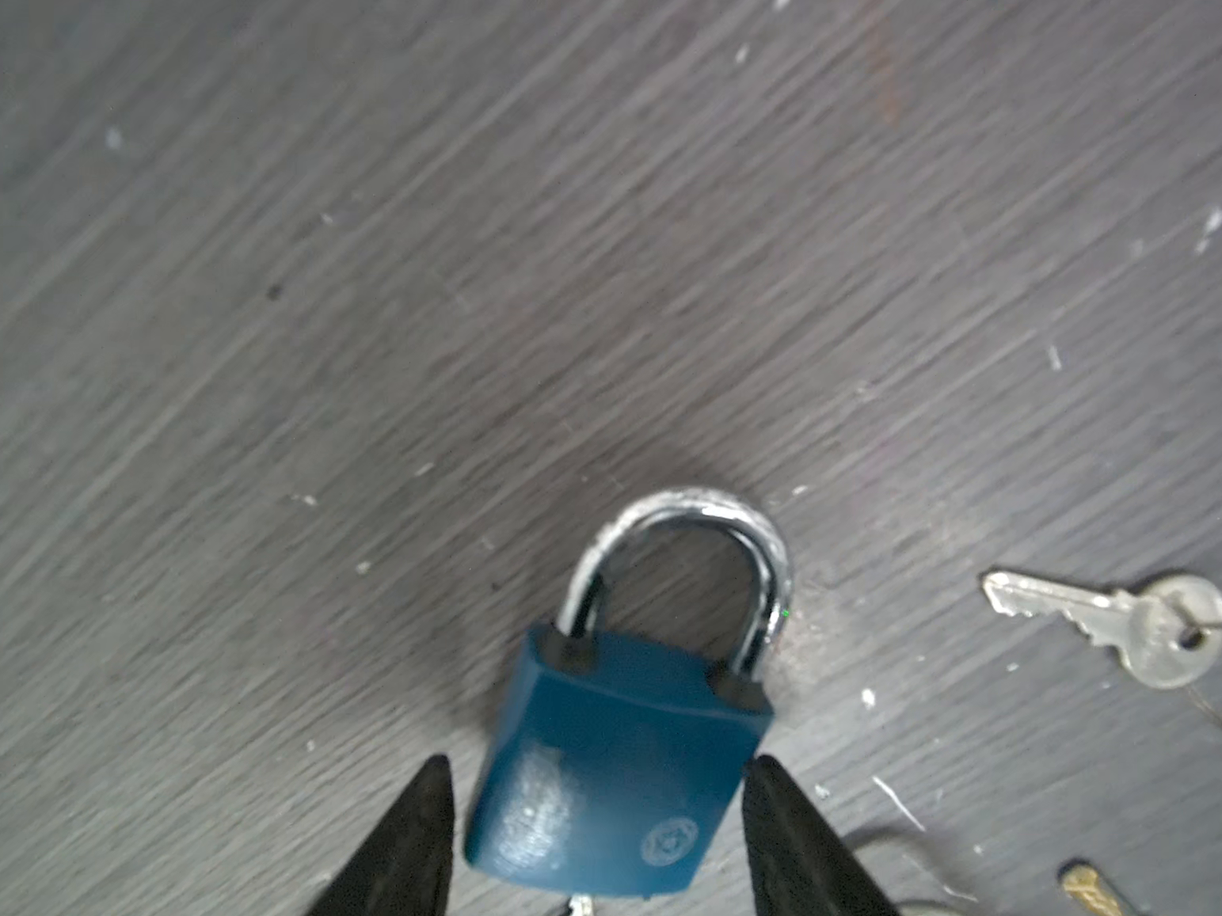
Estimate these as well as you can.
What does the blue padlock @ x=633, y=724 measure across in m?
0.042
